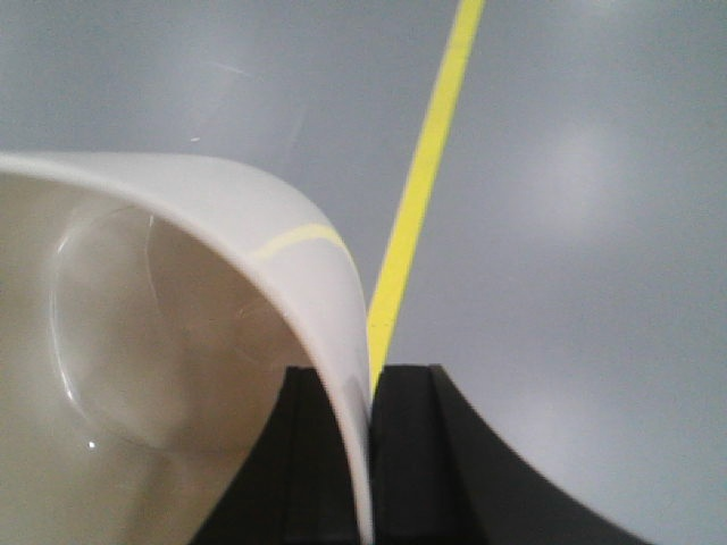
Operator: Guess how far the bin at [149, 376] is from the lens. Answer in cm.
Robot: The depth is 18.7 centimetres.
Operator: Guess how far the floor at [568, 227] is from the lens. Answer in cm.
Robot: The depth is 132.7 centimetres.
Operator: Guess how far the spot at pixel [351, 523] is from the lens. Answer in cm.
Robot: The depth is 7.6 centimetres.
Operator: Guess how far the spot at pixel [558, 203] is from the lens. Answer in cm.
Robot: The depth is 136.2 centimetres.
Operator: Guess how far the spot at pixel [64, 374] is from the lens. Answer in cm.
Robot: The depth is 17.9 centimetres.
